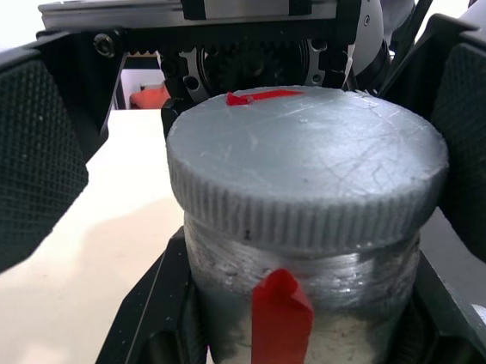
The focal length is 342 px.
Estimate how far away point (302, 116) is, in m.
0.064
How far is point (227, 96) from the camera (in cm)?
7.2
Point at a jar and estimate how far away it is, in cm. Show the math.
Position in the image: (307, 342)
Endpoints: (188, 249), (418, 249)
Span in the image = 418 - 188 = 230 px
Actual span ~ 4.1 cm
Distance = focal length * actual span / span in the image = 342 * 4.1 / 230 = 6.1 cm
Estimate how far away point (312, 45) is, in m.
0.097
